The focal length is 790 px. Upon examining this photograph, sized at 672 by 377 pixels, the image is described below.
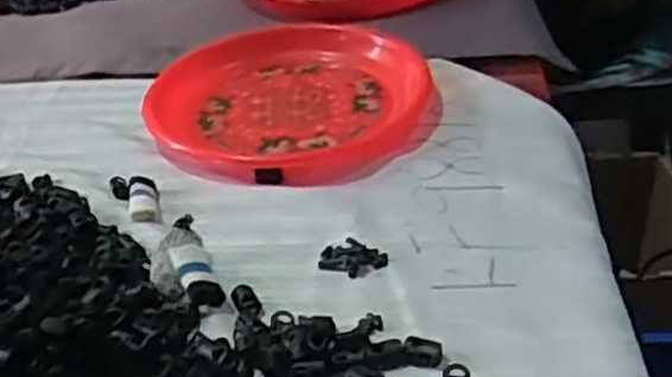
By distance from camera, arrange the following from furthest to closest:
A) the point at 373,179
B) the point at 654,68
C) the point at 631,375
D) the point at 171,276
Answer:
the point at 654,68, the point at 373,179, the point at 171,276, the point at 631,375

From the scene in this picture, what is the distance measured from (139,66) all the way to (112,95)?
2.09 inches

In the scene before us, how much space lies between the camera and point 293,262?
0.489 meters

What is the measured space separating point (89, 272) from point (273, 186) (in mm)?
145

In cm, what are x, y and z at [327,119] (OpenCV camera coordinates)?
(-0.7, -5.1, 60.2)

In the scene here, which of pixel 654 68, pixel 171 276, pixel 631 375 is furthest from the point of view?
pixel 654 68

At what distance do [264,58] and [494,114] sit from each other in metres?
0.207

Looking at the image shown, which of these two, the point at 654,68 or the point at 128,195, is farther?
the point at 654,68

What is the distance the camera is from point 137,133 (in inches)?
24.60

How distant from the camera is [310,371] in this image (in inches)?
15.73

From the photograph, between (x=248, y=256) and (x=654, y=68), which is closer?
(x=248, y=256)

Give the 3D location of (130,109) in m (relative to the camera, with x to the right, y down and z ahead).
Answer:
(-0.171, -0.064, 0.657)

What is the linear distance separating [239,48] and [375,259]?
0.268 metres

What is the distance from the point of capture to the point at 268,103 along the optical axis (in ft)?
2.068

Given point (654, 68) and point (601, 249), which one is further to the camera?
point (654, 68)

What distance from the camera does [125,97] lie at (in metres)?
0.679

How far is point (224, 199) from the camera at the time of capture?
551 mm

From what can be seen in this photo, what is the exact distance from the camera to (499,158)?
0.532 m

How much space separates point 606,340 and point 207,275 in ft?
0.727

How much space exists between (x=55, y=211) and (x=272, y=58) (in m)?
0.231

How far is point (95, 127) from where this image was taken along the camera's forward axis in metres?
0.643

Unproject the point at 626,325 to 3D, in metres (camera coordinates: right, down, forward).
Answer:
(0.152, 0.072, 0.415)

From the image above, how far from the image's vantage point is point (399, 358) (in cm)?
40.8
